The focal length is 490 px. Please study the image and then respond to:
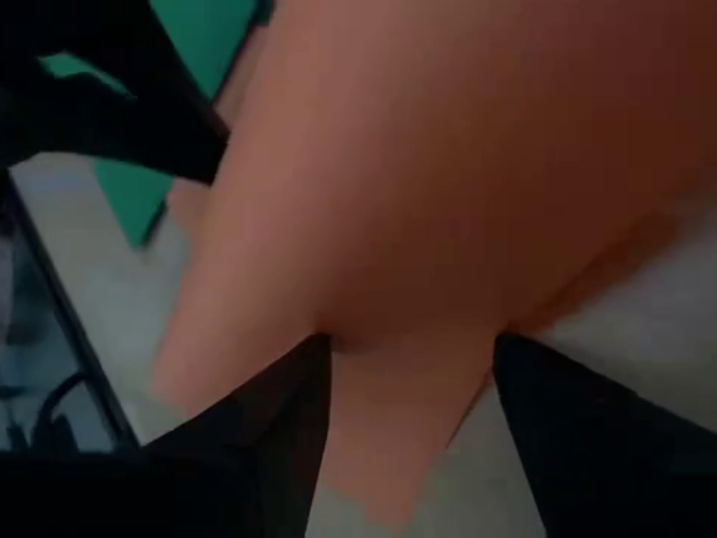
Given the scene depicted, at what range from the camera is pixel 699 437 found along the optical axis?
0.060m

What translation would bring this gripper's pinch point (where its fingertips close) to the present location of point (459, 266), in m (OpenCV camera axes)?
(0.011, -0.019, 0.002)

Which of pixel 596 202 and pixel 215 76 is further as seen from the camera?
pixel 215 76

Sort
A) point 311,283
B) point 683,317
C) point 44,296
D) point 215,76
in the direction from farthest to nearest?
point 44,296 → point 215,76 → point 311,283 → point 683,317

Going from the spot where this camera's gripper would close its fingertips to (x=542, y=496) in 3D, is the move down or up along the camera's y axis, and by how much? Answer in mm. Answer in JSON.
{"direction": "down", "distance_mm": 21}

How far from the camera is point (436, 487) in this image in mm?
125

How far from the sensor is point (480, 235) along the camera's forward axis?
0.351ft

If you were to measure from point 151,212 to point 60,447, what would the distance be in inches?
4.43

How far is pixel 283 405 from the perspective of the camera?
0.069 meters

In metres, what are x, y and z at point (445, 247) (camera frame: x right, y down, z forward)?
(0.020, -0.005, 0.110)

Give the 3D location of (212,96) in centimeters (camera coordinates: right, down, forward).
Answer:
(-6.3, -7.5, 21.0)

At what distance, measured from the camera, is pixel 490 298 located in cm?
11.4

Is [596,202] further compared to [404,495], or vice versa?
[404,495]

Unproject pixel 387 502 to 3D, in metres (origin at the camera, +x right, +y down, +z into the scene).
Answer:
(0.008, 0.065, 0.135)

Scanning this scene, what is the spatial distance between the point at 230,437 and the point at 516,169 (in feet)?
0.245

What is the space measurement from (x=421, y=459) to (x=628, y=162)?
3.44 inches

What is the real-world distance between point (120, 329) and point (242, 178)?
0.160m

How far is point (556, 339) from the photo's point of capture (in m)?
0.108

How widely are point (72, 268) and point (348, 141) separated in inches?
9.85

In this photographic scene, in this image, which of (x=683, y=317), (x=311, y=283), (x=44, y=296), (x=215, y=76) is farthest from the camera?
(x=44, y=296)

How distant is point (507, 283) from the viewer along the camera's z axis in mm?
111

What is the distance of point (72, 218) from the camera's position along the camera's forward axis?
0.296 metres

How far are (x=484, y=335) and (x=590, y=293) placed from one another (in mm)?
26

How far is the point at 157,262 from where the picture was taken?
227 mm

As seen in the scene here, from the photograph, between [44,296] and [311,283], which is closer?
[311,283]

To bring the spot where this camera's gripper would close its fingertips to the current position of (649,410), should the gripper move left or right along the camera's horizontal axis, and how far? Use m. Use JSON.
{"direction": "right", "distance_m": 0.029}

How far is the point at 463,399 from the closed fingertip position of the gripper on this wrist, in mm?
24
